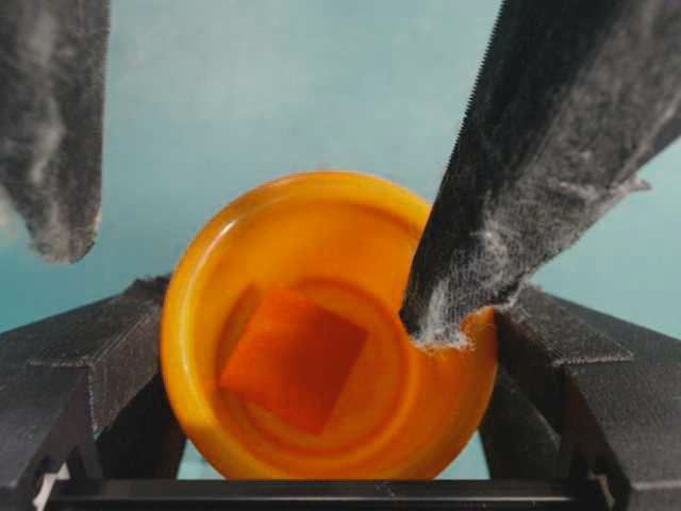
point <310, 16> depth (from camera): 248 millimetres
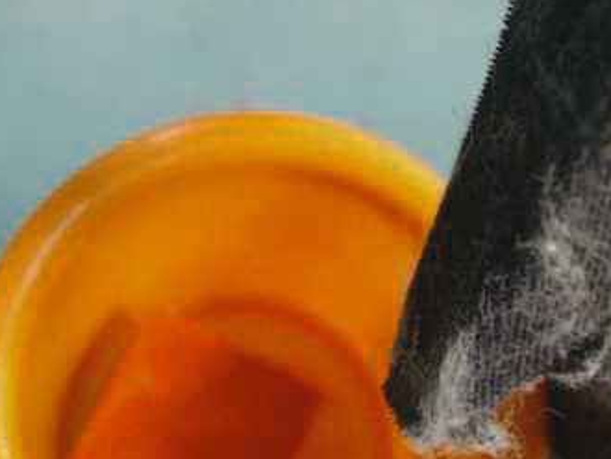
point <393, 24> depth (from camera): 238 millimetres
